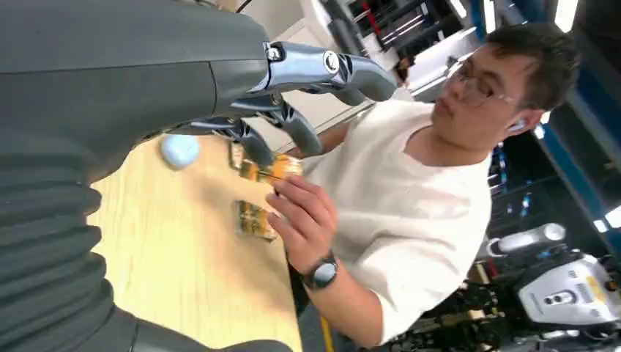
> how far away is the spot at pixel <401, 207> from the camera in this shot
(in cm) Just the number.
55
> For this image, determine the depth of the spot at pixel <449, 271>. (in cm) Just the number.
51
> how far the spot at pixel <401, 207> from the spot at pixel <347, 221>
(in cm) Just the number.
10
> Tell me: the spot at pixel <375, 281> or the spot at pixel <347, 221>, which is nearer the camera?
spot at pixel <375, 281>
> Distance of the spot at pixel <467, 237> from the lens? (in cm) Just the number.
51
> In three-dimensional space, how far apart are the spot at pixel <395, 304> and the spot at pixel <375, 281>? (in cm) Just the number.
4
